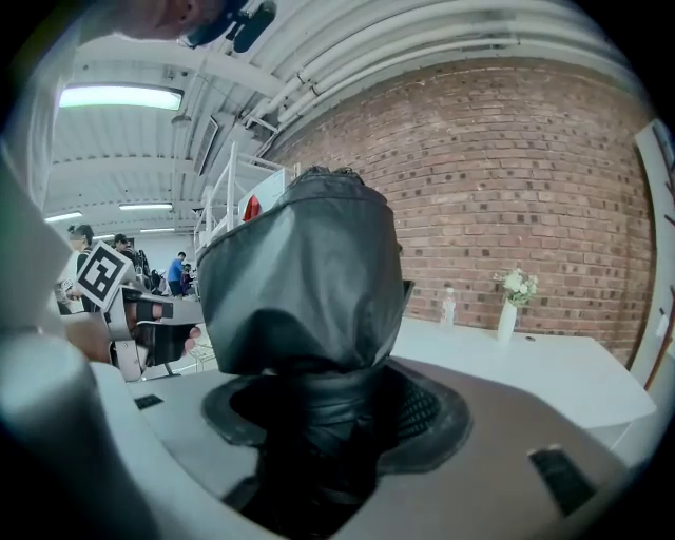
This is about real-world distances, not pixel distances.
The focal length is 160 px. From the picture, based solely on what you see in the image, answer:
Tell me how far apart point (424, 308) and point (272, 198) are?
0.982 meters

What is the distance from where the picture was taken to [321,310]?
0.230 feet

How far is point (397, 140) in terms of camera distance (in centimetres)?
81.0

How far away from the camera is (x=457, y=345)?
569 millimetres

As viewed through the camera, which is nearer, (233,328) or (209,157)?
(233,328)

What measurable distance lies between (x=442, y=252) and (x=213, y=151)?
2628 millimetres

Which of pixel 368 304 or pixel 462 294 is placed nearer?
pixel 368 304

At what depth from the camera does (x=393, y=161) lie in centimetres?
85.1

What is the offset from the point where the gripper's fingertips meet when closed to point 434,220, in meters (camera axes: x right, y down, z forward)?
(0.542, -0.338, 0.666)

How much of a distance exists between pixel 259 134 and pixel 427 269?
2.109 m

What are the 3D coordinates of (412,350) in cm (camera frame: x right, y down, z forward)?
(31.8, 32.4, 58.9)

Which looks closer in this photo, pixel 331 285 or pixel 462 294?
pixel 331 285

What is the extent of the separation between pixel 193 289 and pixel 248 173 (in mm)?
3649

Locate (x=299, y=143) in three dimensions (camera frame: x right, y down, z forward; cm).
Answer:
(-38.0, -131.1, 133.9)

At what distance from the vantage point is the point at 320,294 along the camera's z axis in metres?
0.070

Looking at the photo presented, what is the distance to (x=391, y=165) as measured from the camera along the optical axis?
864 millimetres

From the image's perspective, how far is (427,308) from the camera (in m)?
0.844

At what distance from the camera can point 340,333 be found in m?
0.071

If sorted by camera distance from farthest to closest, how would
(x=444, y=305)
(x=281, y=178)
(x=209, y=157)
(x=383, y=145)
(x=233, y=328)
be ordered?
(x=209, y=157) → (x=383, y=145) → (x=444, y=305) → (x=281, y=178) → (x=233, y=328)

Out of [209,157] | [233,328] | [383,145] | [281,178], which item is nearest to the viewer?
[233,328]

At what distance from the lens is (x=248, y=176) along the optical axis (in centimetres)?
108.9

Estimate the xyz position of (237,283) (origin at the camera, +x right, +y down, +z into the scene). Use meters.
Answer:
(-0.047, 0.005, 0.069)

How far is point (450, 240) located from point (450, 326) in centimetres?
44.2

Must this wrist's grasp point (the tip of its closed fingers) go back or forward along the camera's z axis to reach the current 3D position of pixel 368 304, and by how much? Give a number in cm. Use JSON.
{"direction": "back", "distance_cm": 3.1}

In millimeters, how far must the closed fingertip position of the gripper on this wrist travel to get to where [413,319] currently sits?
947

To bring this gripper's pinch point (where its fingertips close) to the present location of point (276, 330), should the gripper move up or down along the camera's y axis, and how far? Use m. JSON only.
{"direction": "up", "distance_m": 0.027}

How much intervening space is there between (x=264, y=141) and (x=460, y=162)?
193.6 centimetres
